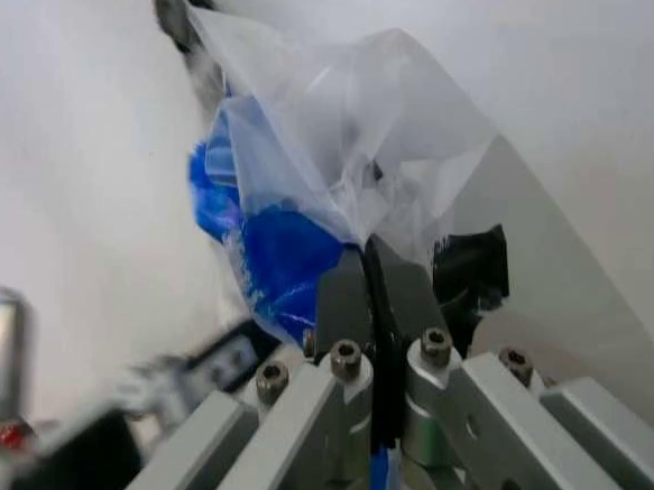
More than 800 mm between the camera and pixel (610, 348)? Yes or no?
No
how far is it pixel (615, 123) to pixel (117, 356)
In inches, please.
24.5 in
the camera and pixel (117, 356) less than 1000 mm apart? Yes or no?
Yes
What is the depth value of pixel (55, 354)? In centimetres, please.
59.8 cm
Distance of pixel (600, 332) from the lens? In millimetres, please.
311 mm
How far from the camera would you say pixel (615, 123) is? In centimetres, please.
24.8 cm
